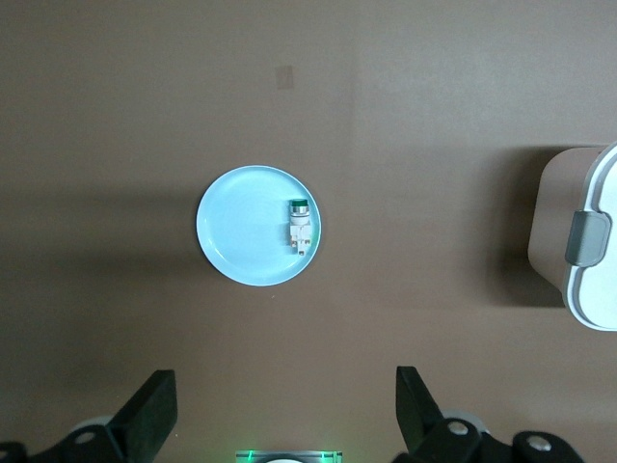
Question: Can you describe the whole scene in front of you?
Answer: I'm looking down at a plain brownish surface with a round light blue plate on it, and a small white item with a green end rests on the plate. At the right edge is part of a pale container with a white lid and a grey latch. Black gripper parts reach in from the bottom.

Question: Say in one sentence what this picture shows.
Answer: A light blue plate holding a small white and green object sits on a brownish surface, with a lidded container at the right and black gripper parts at the bottom.

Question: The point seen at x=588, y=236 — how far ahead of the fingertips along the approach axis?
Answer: The approach-axis offset between the TCP and the point seen at x=588, y=236 is 0.266 metres.

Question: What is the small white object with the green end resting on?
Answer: It is resting on the light blue plate.

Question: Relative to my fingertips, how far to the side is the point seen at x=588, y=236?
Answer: The side-to-side move that centers the gripper on the point seen at x=588, y=236 is 0.328 metres to the right.

